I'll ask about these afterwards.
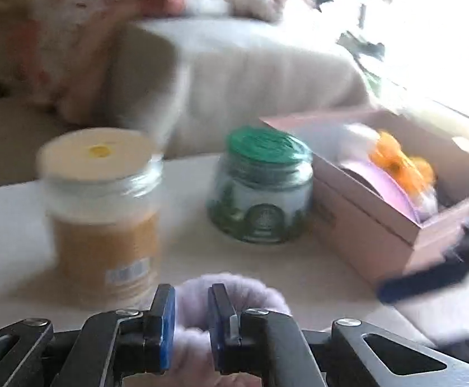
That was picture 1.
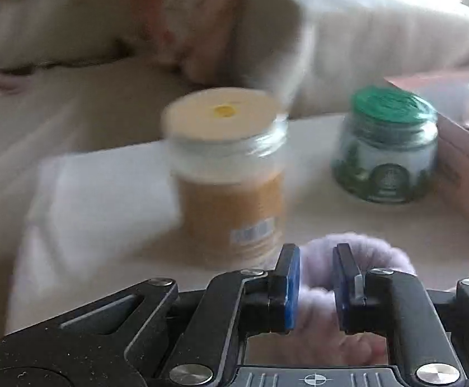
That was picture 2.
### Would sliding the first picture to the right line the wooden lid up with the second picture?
yes

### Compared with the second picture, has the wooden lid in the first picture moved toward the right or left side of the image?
left

